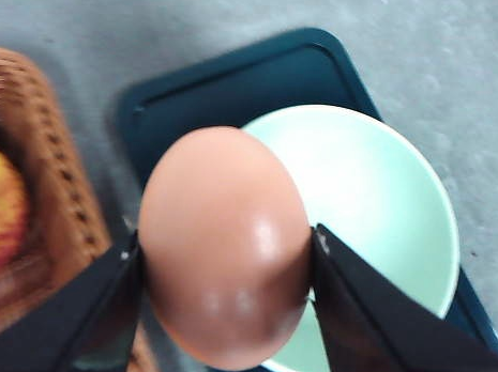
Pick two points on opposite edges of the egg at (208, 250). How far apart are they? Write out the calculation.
Real size ≈ 3.9 cm
Edge pixels: (144, 261), (309, 235)
Size in pixels = √((309 − 144)² + (261 − 235)²) = 167 px
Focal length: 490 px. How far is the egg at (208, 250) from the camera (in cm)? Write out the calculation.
Distance = focal length × real size ÷ size in pixels = 490 × 3.9 ÷ 167 = 11.4 cm
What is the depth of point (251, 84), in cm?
33.2
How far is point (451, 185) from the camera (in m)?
0.331
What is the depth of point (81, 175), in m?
0.241
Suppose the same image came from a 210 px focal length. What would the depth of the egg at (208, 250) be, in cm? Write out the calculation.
Distance = focal length × real size ÷ size in pixels = 210 × 3.9 ÷ 167 = 4.9 cm
